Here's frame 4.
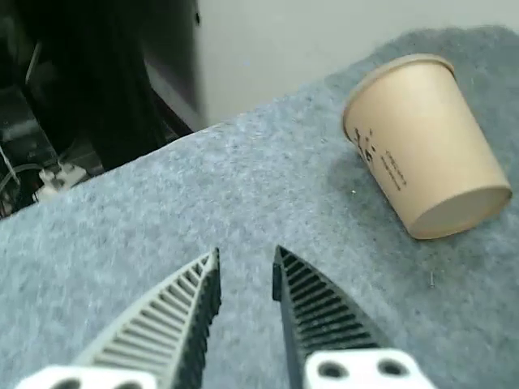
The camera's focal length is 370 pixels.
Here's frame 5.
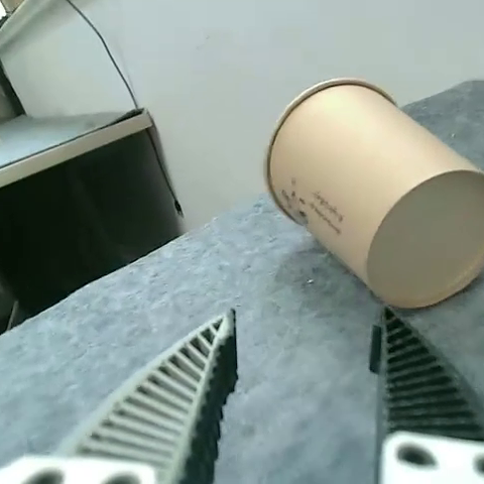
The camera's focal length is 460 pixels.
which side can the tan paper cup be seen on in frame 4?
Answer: Right.
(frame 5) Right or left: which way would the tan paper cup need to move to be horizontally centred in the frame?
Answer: Left.
